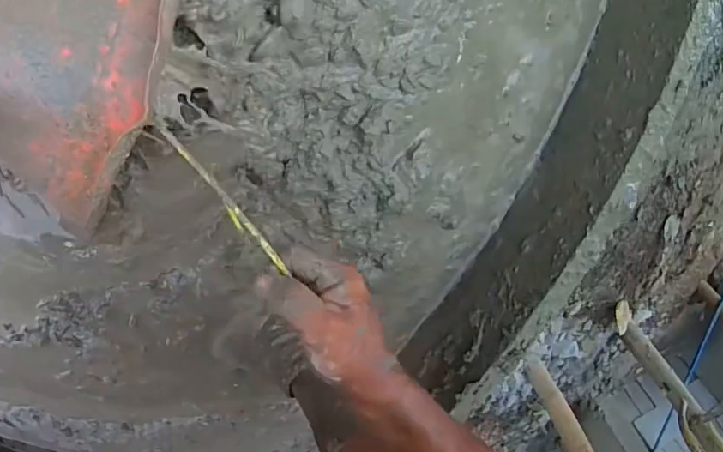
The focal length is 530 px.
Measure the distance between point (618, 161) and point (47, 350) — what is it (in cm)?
73.8

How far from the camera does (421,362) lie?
740 millimetres

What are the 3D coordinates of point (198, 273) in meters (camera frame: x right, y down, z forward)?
(-0.189, 0.058, 0.605)

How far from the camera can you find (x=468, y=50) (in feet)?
1.649

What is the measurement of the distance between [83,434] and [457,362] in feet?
1.903

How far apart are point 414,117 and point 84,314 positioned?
1.522 ft

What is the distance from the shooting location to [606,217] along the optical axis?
538 mm

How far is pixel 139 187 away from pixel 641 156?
52.0 centimetres

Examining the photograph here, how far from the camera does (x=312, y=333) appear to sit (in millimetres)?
340

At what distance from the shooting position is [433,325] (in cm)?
74.0

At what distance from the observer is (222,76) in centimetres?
41.3

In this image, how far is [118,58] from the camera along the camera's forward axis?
339mm

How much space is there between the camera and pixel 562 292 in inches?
23.26

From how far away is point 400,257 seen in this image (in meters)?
0.638

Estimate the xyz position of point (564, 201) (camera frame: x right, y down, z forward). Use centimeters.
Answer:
(23.7, -1.8, 58.2)

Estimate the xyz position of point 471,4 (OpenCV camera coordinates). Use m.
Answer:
(0.116, -0.204, 0.475)

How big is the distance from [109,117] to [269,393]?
0.545m

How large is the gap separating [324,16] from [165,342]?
466 mm
